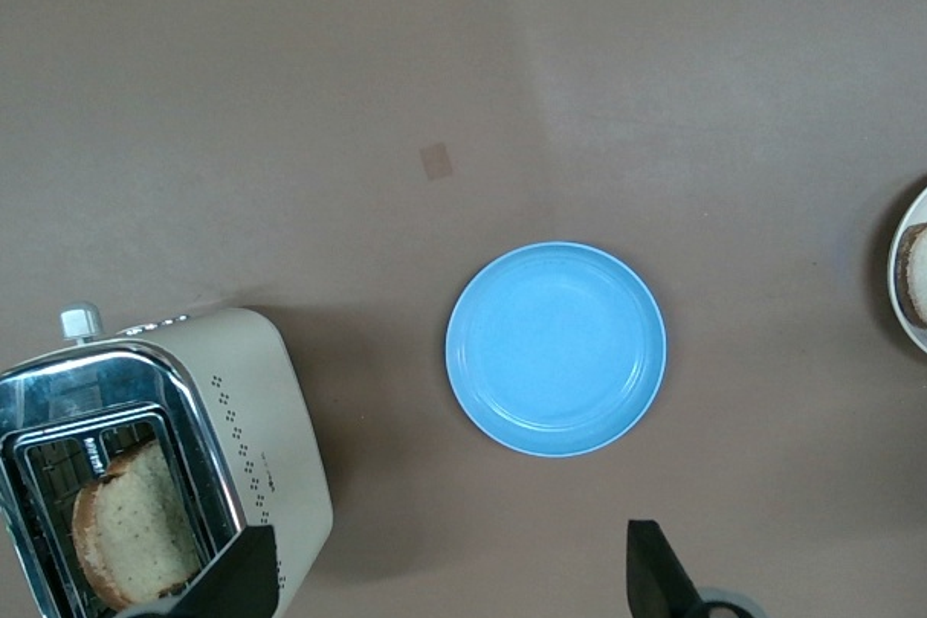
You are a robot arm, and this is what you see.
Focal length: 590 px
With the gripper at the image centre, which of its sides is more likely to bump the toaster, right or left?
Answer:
left
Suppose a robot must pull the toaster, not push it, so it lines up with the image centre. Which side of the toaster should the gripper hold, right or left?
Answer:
right
